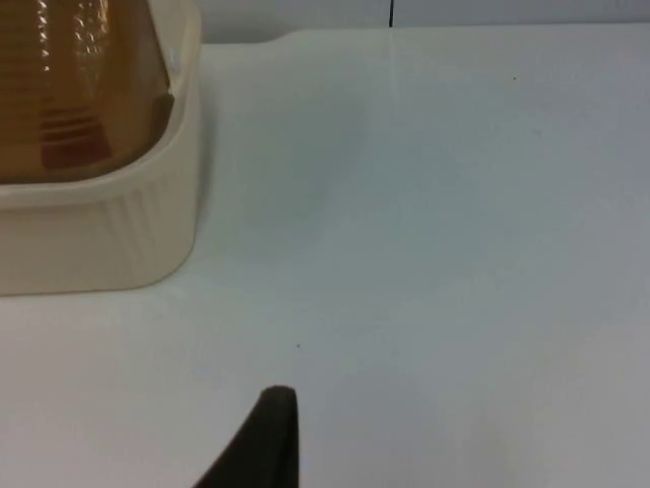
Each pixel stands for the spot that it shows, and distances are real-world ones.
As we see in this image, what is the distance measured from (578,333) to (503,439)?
4.29 inches

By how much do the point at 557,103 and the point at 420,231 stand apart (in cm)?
24.1

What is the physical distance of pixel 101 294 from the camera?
1.616ft

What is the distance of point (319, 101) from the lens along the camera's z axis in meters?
0.658

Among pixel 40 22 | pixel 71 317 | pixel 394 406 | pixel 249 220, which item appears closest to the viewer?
pixel 40 22

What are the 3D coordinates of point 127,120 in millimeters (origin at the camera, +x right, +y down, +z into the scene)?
(-128, -92, 407)

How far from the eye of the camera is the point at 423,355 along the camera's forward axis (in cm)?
45.1

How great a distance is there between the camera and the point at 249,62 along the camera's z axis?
2.318 ft

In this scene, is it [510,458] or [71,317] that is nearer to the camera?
[510,458]

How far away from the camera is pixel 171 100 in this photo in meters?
0.443

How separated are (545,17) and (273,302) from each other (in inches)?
20.33

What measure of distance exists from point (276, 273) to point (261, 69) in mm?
299

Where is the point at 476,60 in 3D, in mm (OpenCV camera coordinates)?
(173, -227, 704)

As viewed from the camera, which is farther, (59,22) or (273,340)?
(273,340)

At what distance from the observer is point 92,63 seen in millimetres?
388

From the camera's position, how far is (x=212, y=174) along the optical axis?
0.583 m

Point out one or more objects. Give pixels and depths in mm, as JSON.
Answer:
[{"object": "box", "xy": [101, 234], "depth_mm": 436}, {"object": "lid", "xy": [71, 153], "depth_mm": 392}]

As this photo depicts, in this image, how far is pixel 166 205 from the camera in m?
0.448
